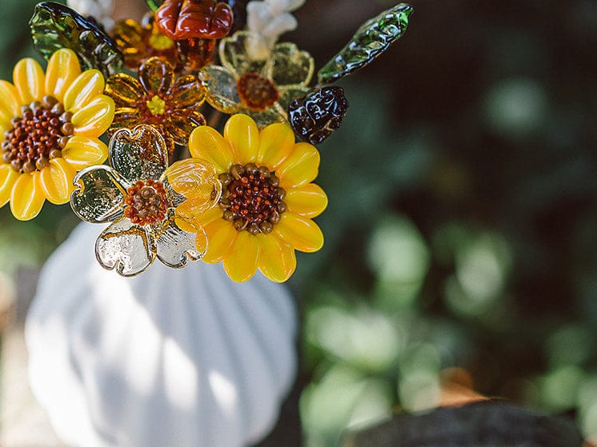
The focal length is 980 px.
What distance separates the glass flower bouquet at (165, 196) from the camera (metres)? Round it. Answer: 0.25 metres.
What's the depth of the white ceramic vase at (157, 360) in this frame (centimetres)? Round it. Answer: 29 centimetres.
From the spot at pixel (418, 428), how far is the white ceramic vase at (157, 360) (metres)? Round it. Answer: 0.08 metres.
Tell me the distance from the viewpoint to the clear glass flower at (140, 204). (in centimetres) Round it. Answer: 25 centimetres.
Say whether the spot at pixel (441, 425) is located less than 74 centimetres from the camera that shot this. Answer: Yep.
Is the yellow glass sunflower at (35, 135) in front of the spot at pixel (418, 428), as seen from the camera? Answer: Yep.
